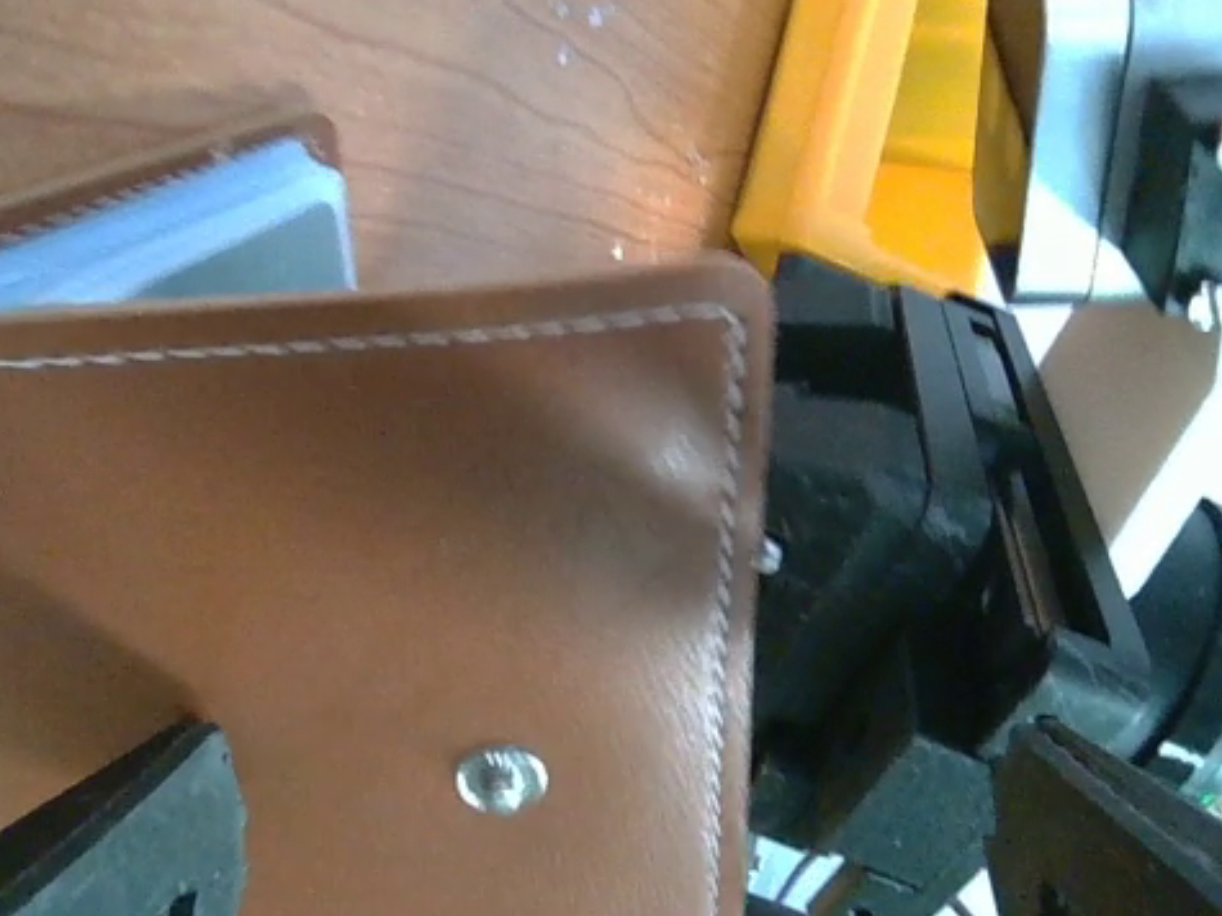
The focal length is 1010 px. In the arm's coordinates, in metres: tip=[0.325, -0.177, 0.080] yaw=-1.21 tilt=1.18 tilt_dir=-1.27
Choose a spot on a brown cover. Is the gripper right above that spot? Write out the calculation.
Brown cover: pixel (384, 531)
Going straight down, the gripper lands at: (572, 773)
Error right in the image ≈ -0.006 m
Error up in the image ≈ 0.028 m
Image right, in the arm's axes = (cos(yaw), sin(yaw)) = (cos(-1.21), sin(-1.21)) = (0.353, -0.936)
Image up, in the arm's axes = (-sin(yaw), cos(yaw)) = (0.936, 0.353)
Move = error right × image right + error up × image up = -0.006 × (0.353, -0.936) + 0.028 × (0.936, 0.353) = (0.024, 0.015) m
Target = tip + move = (0.325, -0.177) + (0.024, 0.015) = (0.349, -0.162) m
Distance to move = √(0.024² + 0.015²) = 0.028 m
Lined up (within 0.02 m)? 0.028 ≥ 0.02, so no
